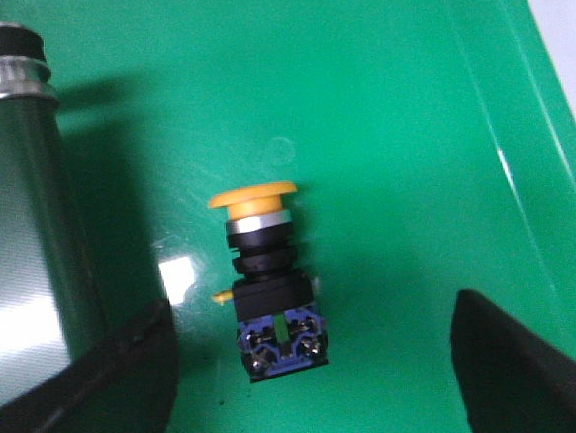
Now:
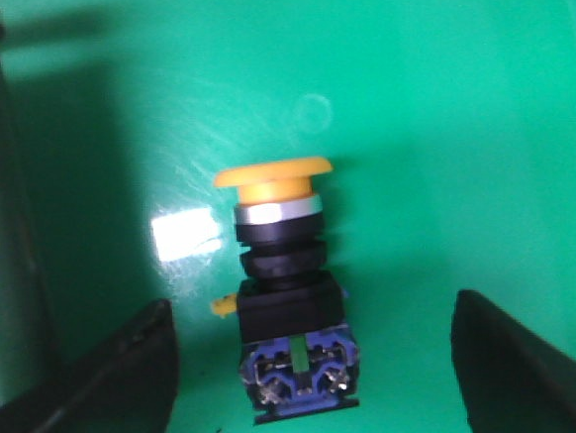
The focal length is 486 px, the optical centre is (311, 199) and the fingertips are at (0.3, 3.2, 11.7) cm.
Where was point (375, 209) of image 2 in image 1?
[332, 221]
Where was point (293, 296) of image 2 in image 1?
[274, 284]
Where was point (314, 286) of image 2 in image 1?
[289, 276]
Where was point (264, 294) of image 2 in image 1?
[252, 285]
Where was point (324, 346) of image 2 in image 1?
[299, 320]
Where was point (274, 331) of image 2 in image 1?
[261, 311]
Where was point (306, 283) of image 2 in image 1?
[283, 275]
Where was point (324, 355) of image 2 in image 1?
[299, 327]
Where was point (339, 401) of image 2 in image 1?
[313, 361]
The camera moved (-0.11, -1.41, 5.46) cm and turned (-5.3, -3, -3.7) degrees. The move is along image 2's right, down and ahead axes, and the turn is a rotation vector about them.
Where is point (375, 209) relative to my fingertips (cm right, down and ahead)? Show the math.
In image 1: (332, 221)
Lens distortion: small
Corrected for the turn = (332, 221) rotated by (5.3, 3, 3.7) degrees = (358, 178)
Shift in y = 178 - 209 = -31 px
Pixels from centre = 178 - 199 = -21 px
Depth = (focal length * move down - pixels from centre * move ahead) / shift = (486 * (-1.41) - (-21) * 5.46) / (-31) = (-685.26 - (-114.66)) / (-31) = -570.6 / (-31) = 18.4 cm
Right of the camera = (x - centre x) * depth / focal length = (375 - 311) * 18.4 / 486 = 2.4 cm
Down from the camera = (y - centre y) * depth / focal length = (209 - 199) * 18.4 / 486 = 0.4 cm
From the fingertips = (right, down, depth) - fingertips = (2.4, 0.4, 18.4) - (0.3, 3.2, 11.7) = (2.1, -2.8, 6.7) cm
Between the fingers? no
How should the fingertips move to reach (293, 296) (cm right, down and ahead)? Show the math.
In image 1: (274, 284)
Lens distortion: small
Corrected for the turn = (274, 284) rotated by (5.3, 3, 3.7) degrees = (296, 236)
Shift in y = 236 - 296 = -60 px
Pixels from centre = 236 - 199 = 37 px
Depth = (focal length * move down - pixels from centre * move ahead) / shift = (486 * (-1.41) - 37 * 5.46) / (-60) = (-685.26 - 202.02) / (-60) = -887.28 / (-60) = 14.8 cm
Right of the camera = (x - centre x) * depth / focal length = (293 - 311) * 14.8 / 486 = -0.5 cm
Down from the camera = (y - centre y) * depth / focal length = (296 - 199) * 14.8 / 486 = 3.0 cm
From the fingertips = (right, down, depth) - fingertips = (-0.5, 3.0, 14.8) - (0.3, 3.2, 11.7) = (-0.8, -0.2, 3.1) cm
Between the fingers? no
